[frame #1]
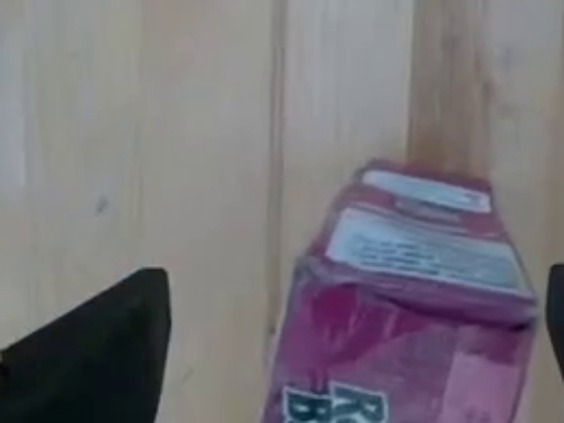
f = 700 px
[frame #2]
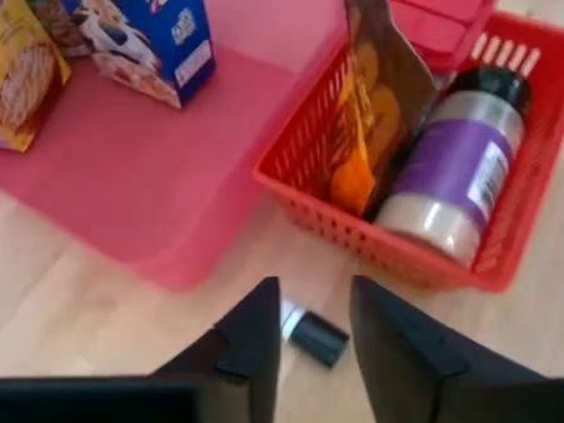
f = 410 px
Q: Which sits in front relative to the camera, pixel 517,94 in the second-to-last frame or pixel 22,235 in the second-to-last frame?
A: pixel 517,94 in the second-to-last frame
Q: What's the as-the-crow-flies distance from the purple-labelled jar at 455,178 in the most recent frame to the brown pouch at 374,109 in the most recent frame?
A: approximately 5.3 cm
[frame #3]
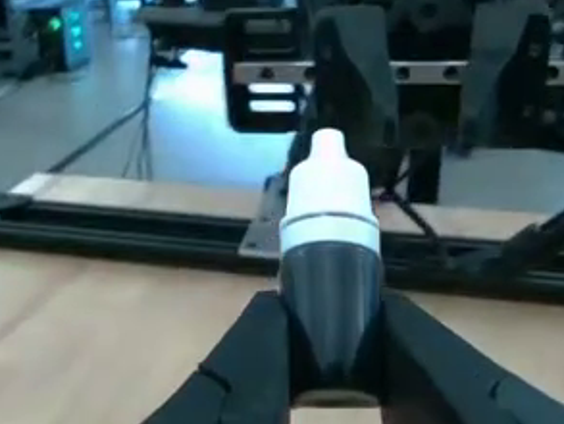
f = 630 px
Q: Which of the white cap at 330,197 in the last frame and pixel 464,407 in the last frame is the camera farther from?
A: the white cap at 330,197 in the last frame
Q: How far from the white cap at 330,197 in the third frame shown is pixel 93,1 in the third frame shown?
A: approximately 523.6 cm
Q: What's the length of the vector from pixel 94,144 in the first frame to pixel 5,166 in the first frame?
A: approximately 3.9 cm
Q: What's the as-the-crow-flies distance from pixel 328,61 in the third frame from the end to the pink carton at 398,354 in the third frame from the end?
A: approximately 13.7 cm
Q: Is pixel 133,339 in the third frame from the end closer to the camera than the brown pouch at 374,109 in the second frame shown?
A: yes
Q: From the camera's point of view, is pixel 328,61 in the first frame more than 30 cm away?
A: no
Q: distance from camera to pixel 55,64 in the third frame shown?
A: approximately 443.1 cm
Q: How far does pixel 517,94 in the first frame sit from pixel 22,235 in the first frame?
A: approximately 19.2 cm
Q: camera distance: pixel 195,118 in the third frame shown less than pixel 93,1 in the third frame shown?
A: yes
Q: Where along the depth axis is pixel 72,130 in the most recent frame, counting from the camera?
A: approximately 346.2 cm
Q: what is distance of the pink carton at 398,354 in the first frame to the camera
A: approximately 12.4 cm
